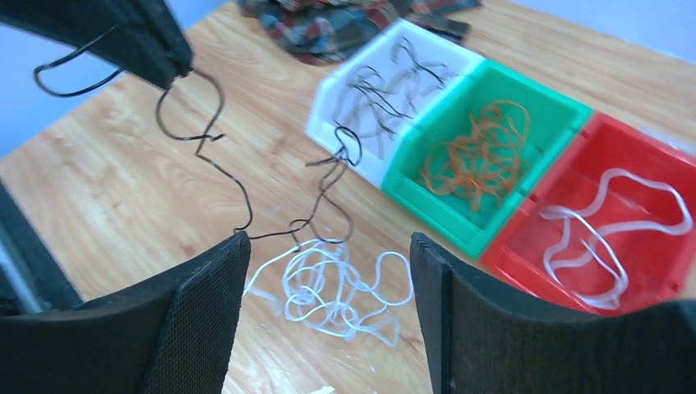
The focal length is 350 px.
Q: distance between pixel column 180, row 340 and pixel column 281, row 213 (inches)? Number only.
13.1
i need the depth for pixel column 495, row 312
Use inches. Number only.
2.7
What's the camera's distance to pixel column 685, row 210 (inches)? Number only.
11.6
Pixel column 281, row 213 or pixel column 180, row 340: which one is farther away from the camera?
pixel column 281, row 213
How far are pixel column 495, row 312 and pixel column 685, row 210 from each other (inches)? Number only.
13.5
